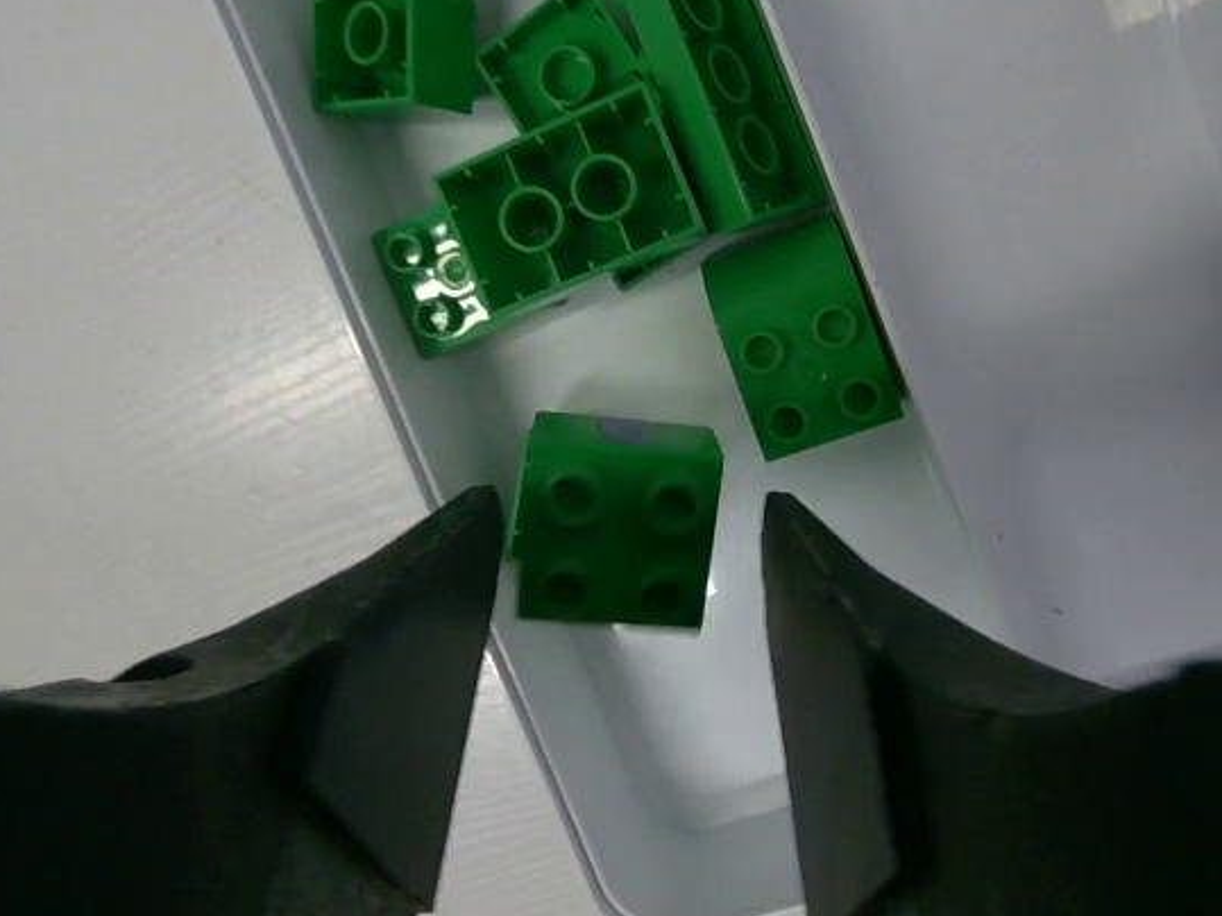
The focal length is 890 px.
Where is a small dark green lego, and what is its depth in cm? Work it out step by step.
Location: (613, 522)
Endpoints: (514, 513), (712, 531)
Apparent size = sqrt((712 - 514)**2 + (531 - 513)**2) = 199 px
Physical size ~ 3.5 cm
Depth = focal length * physical size / apparent size = 890 * 3.5 / 199 = 15.7 cm
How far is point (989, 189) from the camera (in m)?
0.20
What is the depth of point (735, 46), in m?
0.19
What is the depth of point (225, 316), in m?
0.24
